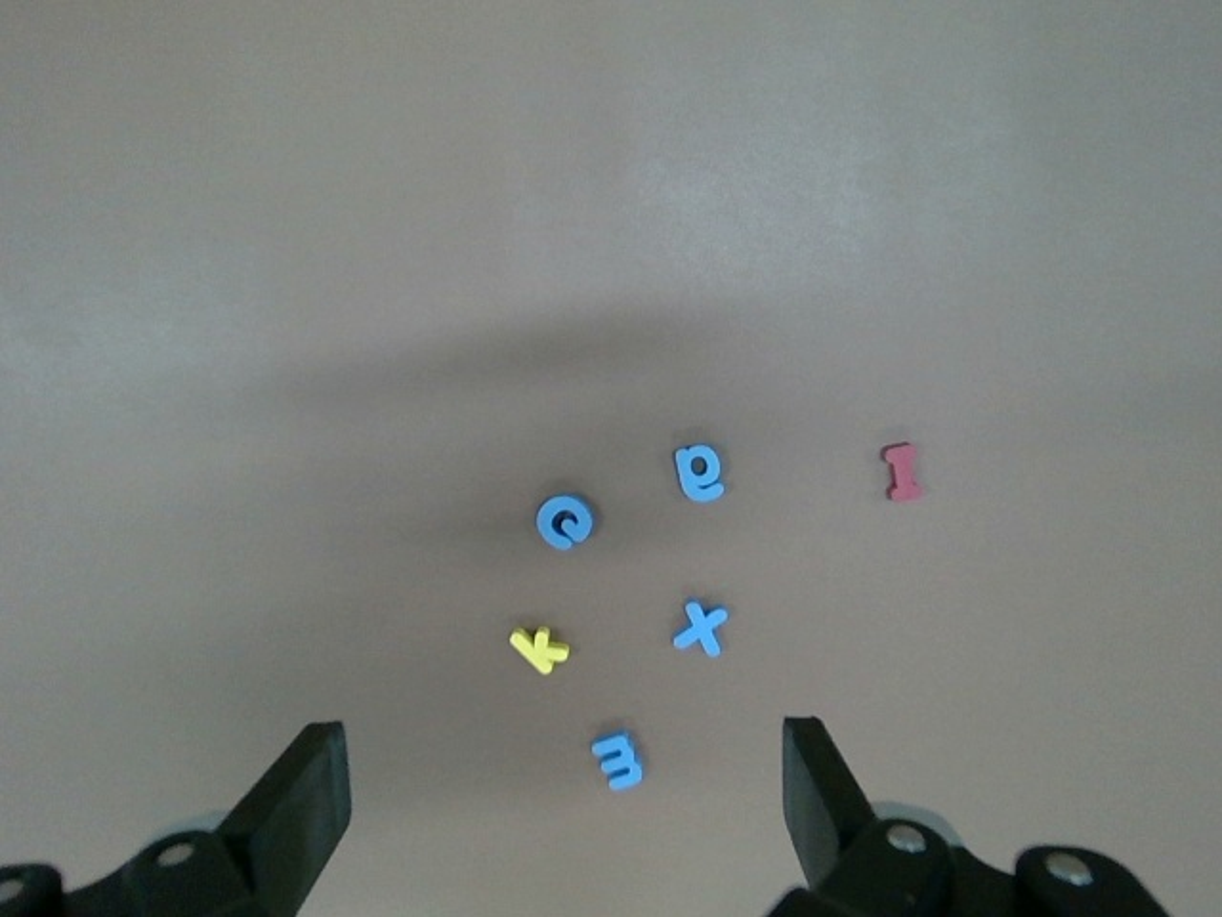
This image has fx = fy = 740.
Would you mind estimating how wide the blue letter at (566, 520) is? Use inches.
1.3 inches
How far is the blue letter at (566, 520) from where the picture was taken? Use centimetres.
43.5 centimetres
